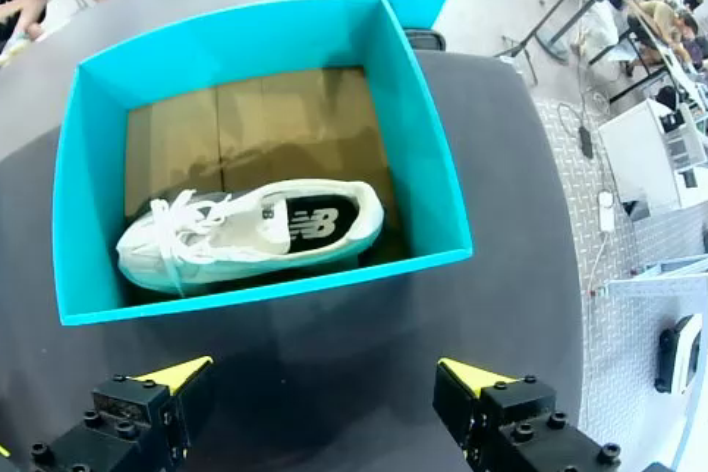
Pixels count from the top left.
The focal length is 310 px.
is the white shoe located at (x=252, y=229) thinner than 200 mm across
yes
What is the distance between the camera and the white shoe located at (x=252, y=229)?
roughly 262 mm
